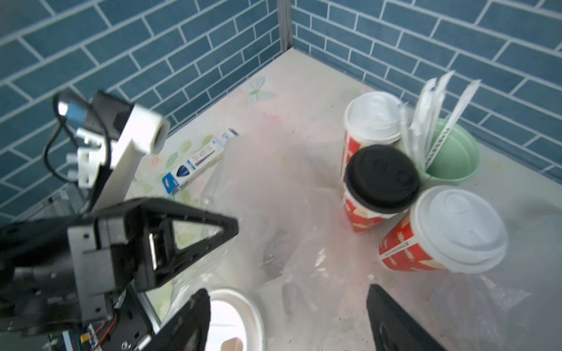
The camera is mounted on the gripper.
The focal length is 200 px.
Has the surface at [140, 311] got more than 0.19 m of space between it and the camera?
Yes
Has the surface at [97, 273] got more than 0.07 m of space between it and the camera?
Yes
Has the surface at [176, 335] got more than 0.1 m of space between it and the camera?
No
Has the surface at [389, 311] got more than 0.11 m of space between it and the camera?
No
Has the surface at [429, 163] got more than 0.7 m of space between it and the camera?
No
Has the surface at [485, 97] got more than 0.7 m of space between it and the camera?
No
